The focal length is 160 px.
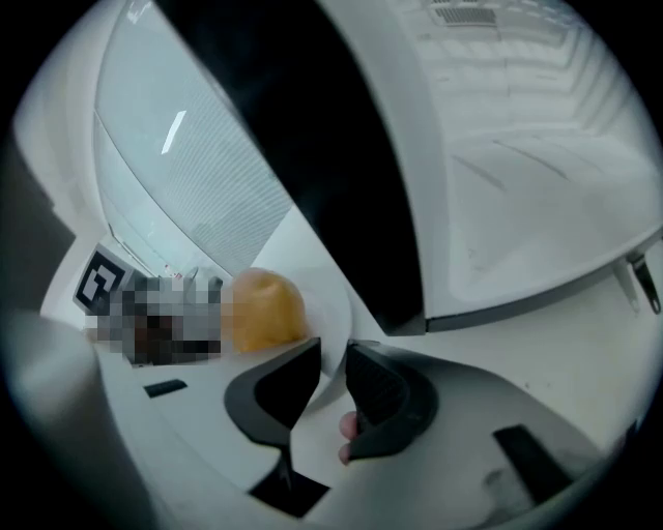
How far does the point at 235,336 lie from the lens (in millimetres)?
108

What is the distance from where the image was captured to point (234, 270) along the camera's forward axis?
111.9 cm

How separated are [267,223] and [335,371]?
2.404 ft

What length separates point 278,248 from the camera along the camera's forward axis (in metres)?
0.30

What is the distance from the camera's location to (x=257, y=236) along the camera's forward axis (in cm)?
78.8

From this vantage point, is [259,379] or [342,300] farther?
[342,300]

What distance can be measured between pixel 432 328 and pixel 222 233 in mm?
1052

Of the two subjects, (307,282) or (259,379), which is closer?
(259,379)

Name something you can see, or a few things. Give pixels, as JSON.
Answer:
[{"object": "food", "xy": [268, 307]}]

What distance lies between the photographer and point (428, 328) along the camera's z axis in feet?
0.20

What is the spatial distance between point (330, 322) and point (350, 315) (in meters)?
0.02

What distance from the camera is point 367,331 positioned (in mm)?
106

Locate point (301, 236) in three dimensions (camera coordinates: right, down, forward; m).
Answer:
(-0.057, -0.046, 0.282)

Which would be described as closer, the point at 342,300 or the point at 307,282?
the point at 342,300

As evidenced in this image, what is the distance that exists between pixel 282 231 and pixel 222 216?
2.024 ft

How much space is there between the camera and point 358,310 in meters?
0.12

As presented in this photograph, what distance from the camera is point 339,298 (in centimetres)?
13.9

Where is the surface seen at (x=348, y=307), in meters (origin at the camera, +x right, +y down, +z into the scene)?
(0.013, 0.039, 0.127)
